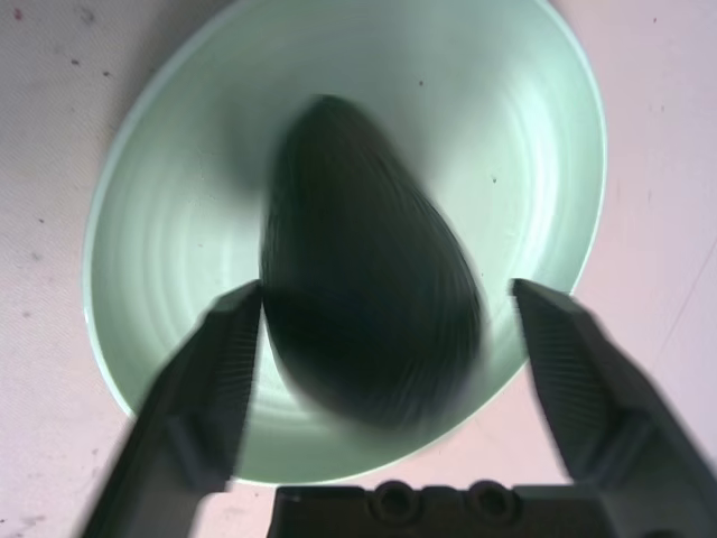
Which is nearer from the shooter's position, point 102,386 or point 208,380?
point 208,380

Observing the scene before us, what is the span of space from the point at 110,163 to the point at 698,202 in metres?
0.274

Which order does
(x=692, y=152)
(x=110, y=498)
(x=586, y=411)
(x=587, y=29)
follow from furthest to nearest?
(x=692, y=152) > (x=587, y=29) > (x=586, y=411) > (x=110, y=498)

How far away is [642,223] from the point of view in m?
0.221

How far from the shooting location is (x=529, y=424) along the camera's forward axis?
0.270m

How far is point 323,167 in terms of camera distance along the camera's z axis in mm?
110

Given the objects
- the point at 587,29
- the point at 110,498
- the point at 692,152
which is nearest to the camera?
the point at 110,498

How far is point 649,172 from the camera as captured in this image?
206mm

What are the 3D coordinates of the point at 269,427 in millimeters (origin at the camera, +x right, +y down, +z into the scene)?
(-33, 64, 177)

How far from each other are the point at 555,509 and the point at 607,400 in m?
0.030

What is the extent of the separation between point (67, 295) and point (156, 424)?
0.271ft

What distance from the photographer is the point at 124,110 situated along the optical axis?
0.119 meters

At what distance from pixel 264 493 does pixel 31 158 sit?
171mm

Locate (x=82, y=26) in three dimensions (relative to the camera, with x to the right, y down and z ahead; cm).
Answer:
(-6.7, -6.0, 10.7)

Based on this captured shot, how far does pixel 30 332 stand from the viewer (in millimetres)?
136

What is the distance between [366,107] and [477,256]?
0.080m

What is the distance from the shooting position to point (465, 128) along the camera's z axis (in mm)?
154

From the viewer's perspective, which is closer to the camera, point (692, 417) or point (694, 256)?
point (694, 256)

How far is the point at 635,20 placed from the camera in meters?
0.161

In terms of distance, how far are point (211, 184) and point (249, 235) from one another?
0.020 meters

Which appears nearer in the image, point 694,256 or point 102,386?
point 102,386

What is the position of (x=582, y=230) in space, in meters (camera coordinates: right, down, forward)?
(0.103, -0.017, 0.197)

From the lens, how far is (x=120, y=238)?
12.9 centimetres
